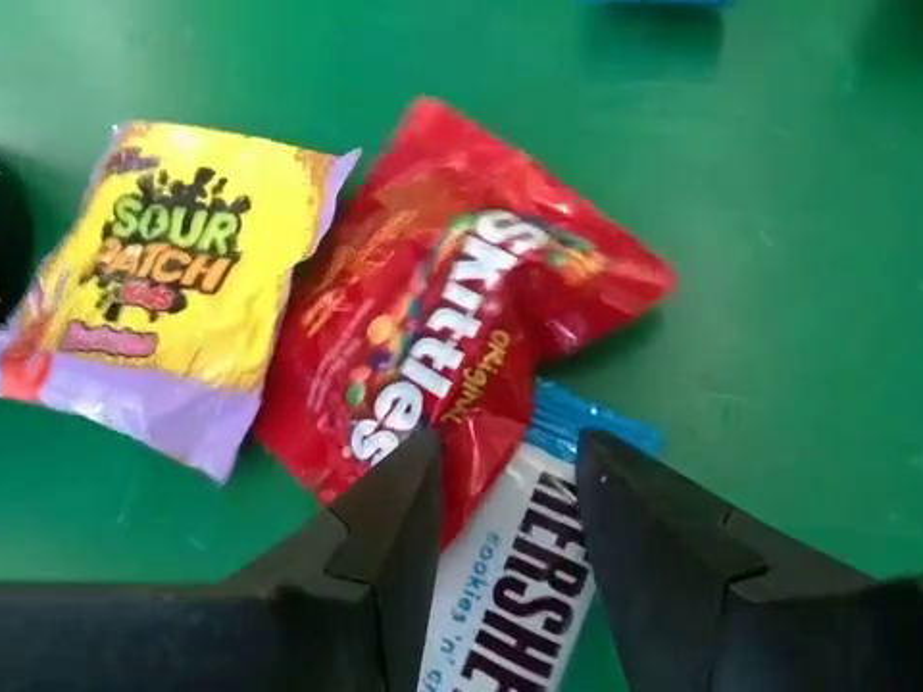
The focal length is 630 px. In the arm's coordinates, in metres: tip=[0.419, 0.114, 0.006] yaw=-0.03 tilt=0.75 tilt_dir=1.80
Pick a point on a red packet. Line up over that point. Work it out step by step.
Red packet: at (437, 329)
Spot straight below the gripper: (524, 468)
Error right in the image ≈ -0.014 m
Error up in the image ≈ 0.026 m
Image right, in the arm's axes = (cos(yaw), sin(yaw)) = (cos(-0.03), sin(-0.03)) = (1.000, -0.030)
Image up, in the arm's axes = (-sin(yaw), cos(yaw)) = (0.030, 1.000)
Move = error right × image right + error up × image up = -0.014 × (1.000, -0.030) + 0.026 × (0.030, 1.000) = (-0.013, 0.026) m
Target = tip + move = (0.419, 0.114) + (-0.013, 0.026) = (0.406, 0.140) m
Distance to move = √((-0.013)² + 0.026²) = 0.029 m
Lined up already (within 0.02 m)? 0.029 ≥ 0.02, so no
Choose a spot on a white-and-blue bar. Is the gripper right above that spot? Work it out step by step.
White-and-blue bar: at (504, 575)
Spot straight below the gripper: (524, 468)
Error right in the image ≈ -0.004 m
Error up in the image ≈ -0.018 m
Image right, in the arm's axes = (cos(yaw), sin(yaw)) = (cos(-0.03), sin(-0.03)) = (1.000, -0.030)
Image up, in the arm's axes = (-sin(yaw), cos(yaw)) = (0.030, 1.000)
Move = error right × image right + error up × image up = -0.004 × (1.000, -0.030) + (-0.018) × (0.030, 1.000) = (-0.005, -0.018) m
Target = tip + move = (0.419, 0.114) + (-0.005, -0.018) = (0.414, 0.096) m
Distance to move = √((-0.005)² + (-0.018)²) = 0.019 m
Lined up (within 0.02 m)? 0.019 < 0.02, so yes
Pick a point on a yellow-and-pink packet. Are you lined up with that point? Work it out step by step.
Yellow-and-pink packet: at (168, 270)
Spot straight below the gripper: (524, 468)
Error right in the image ≈ -0.079 m
Error up in the image ≈ 0.048 m
Image right, in the arm's axes = (cos(yaw), sin(yaw)) = (cos(-0.03), sin(-0.03)) = (1.000, -0.030)
Image up, in the arm's axes = (-sin(yaw), cos(yaw)) = (0.030, 1.000)
Move = error right × image right + error up × image up = -0.079 × (1.000, -0.030) + 0.048 × (0.030, 1.000) = (-0.078, 0.050) m
Target = tip + move = (0.419, 0.114) + (-0.078, 0.050) = (0.341, 0.164) m
Distance to move = √((-0.078)² + 0.050²) = 0.093 m
Lined up (within 0.02 m)? 0.093 ≥ 0.02, so no
